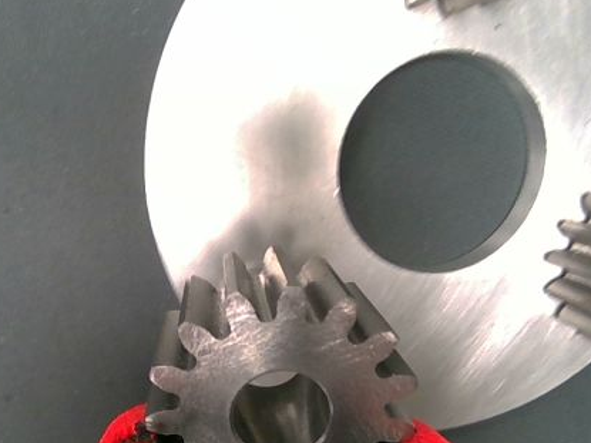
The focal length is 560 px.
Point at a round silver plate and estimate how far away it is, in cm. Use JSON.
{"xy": [285, 34], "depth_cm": 12.3}
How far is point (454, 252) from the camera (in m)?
0.14
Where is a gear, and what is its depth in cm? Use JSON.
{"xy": [279, 391], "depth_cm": 9.8}
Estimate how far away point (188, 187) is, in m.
0.13
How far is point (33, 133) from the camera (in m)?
0.13
